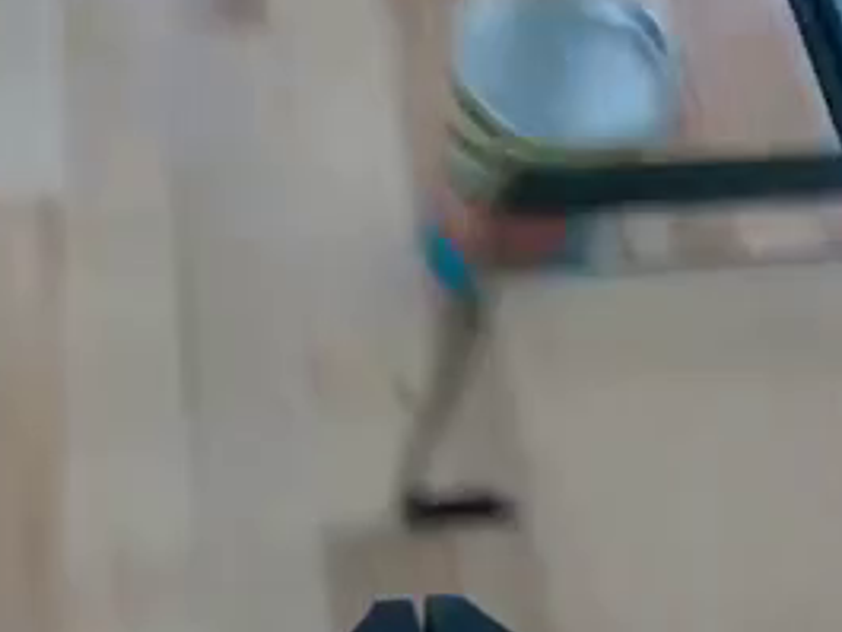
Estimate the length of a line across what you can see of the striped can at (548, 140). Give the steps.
Actual span ≈ 5.8 cm
Edges: (450, 128), (642, 153)
Span in the image = √((642 − 450)² + (153 − 128)²) = 194 px
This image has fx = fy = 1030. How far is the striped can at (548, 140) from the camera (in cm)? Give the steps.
Distance = focal length × actual span ÷ span in the image = 1030 × 5.8 ÷ 194 = 30.8 cm
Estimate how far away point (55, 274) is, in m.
0.384
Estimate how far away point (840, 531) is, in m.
0.357
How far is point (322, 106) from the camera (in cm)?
41.7
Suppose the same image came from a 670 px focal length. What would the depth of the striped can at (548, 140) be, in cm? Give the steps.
Distance = focal length × actual span ÷ span in the image = 670 × 5.8 ÷ 194 = 20.0 cm
